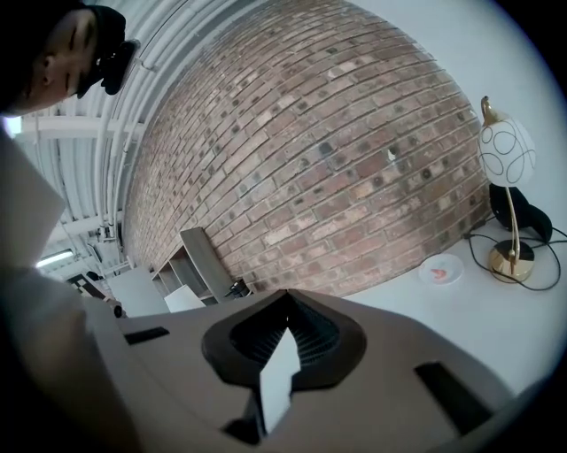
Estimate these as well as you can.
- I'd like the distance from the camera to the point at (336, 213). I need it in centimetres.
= 42.8
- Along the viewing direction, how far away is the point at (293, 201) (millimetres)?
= 463
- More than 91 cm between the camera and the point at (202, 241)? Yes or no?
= No
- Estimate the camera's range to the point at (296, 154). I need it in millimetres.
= 426
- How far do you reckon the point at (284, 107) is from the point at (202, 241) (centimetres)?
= 69.5
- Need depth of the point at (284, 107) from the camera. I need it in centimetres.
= 39.7
